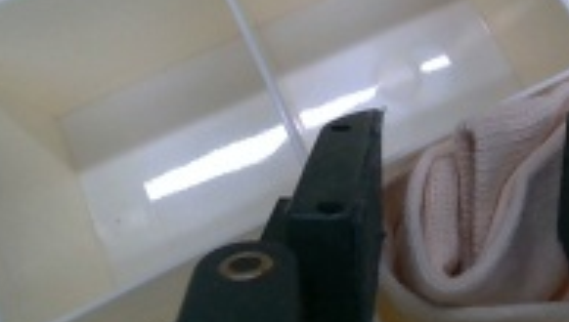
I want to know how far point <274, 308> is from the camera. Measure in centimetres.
6.2 cm
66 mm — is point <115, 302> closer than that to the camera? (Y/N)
N
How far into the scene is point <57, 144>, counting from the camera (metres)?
0.173 m
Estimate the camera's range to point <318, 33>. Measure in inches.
6.7 in
